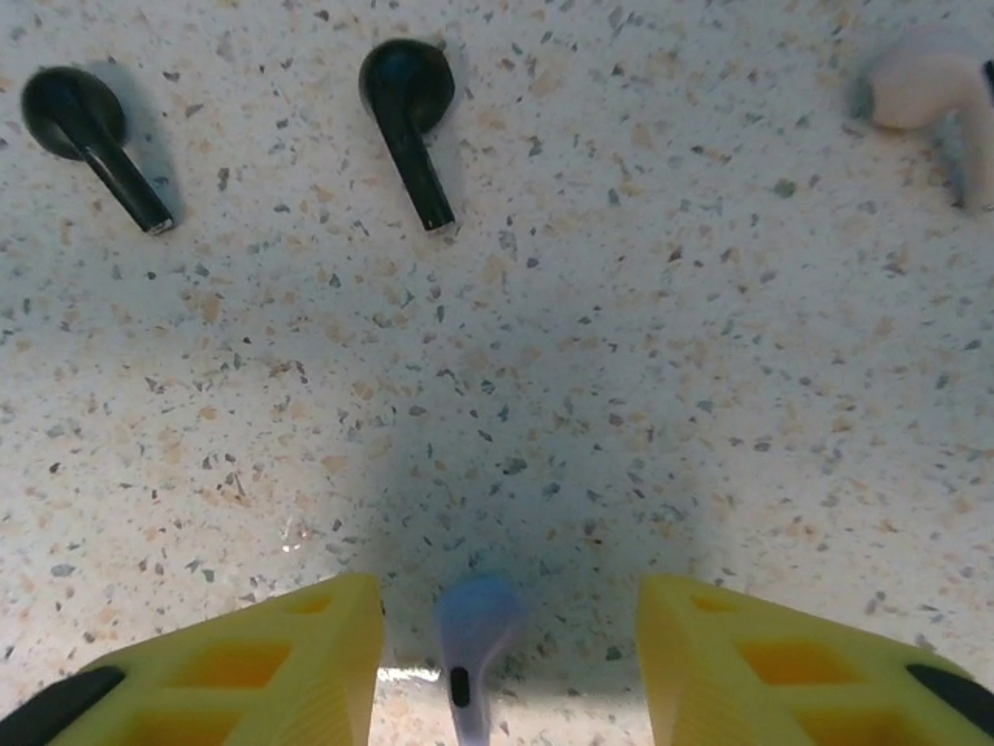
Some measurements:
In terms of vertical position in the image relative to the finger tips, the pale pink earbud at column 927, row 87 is further up.
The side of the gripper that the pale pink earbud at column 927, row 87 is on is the right.
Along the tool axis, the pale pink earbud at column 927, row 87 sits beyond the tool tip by 0.04 m.
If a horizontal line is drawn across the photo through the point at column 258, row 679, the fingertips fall above it.
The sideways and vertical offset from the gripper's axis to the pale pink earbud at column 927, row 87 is 0.07 m to the right and 0.07 m up.
